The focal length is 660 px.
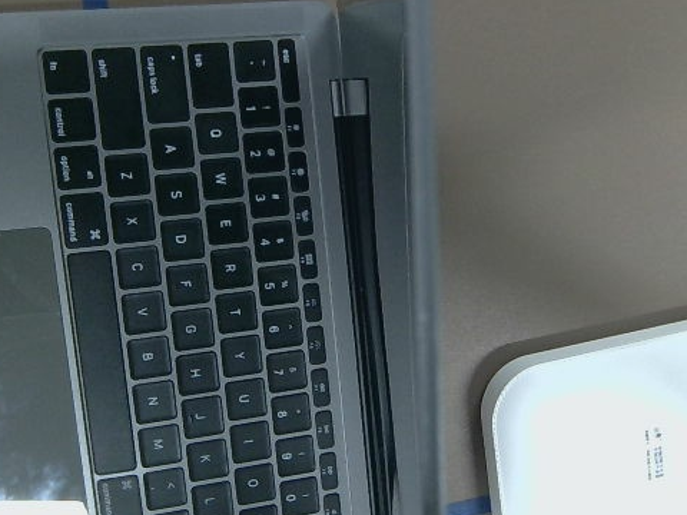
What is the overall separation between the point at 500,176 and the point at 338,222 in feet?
0.27

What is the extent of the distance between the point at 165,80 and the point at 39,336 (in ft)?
0.39

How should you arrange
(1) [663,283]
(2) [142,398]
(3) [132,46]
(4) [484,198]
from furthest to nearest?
(1) [663,283] → (4) [484,198] → (2) [142,398] → (3) [132,46]

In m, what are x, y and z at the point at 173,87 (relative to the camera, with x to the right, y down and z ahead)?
(-0.071, -0.071, 0.277)

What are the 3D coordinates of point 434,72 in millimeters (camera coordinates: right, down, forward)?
(39, -80, 281)

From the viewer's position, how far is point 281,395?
311mm

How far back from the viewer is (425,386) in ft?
0.50

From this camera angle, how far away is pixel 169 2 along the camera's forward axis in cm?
27.8

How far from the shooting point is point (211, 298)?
296 millimetres

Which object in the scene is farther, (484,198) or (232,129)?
(484,198)

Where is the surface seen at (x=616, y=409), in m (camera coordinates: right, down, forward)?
(0.139, 0.078, 0.338)

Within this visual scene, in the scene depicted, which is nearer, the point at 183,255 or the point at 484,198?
the point at 183,255

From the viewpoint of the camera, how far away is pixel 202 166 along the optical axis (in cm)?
28.5

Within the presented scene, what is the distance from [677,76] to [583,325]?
5.37 inches

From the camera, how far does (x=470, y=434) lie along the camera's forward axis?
0.34m

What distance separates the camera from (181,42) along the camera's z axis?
0.910 feet

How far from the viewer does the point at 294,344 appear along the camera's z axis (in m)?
0.31

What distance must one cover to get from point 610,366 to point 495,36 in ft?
0.57

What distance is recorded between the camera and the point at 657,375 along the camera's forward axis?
340 mm

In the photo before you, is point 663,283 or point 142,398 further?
point 663,283

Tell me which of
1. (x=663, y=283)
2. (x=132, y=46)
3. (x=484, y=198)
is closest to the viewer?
(x=132, y=46)

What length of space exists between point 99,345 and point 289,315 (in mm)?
82

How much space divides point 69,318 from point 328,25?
0.17 m
